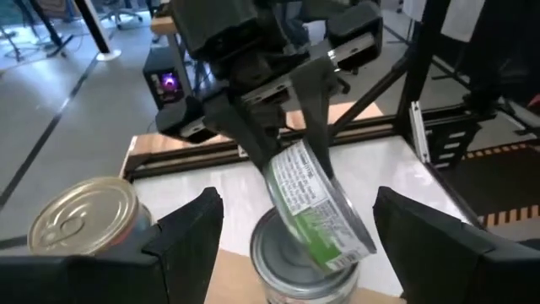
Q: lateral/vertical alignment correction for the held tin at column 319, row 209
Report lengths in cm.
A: 1.6 right / 2.5 down
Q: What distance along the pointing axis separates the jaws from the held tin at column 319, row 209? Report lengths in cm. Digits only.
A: 3.5
